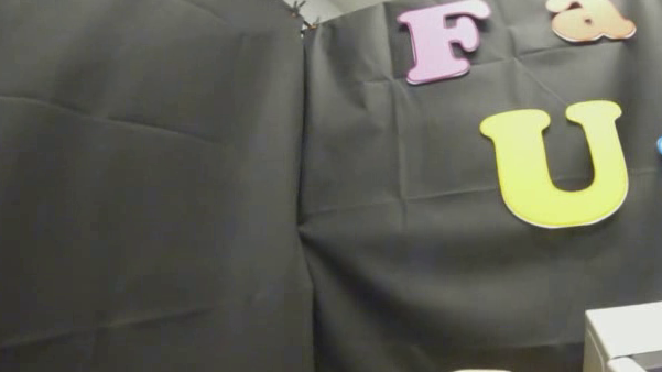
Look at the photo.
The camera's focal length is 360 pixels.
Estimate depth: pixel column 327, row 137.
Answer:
About 102.6 cm
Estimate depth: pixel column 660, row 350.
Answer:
About 24.0 cm
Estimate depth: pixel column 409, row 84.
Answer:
About 98.4 cm
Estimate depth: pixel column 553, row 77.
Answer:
About 76.0 cm
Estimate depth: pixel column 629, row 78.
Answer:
About 63.4 cm
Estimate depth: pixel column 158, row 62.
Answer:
About 70.8 cm
